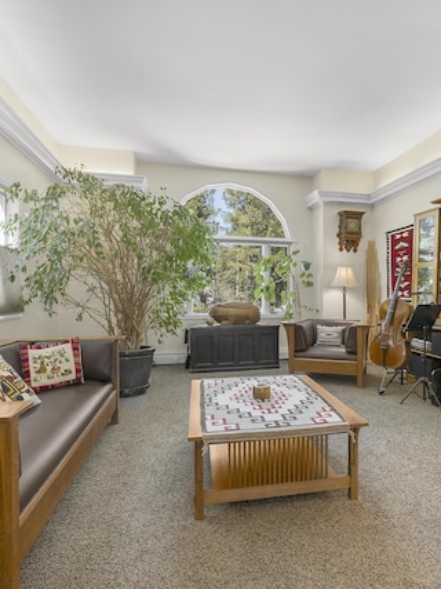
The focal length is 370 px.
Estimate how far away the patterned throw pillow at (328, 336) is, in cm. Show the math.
Endpoints: (317, 335), (342, 335)
True span ≈ 32.6 cm
Span in the image = 342 - 317 = 25 px
Distance = focal length * true span / span in the image = 370 * 32.6 / 25 = 482.5 cm
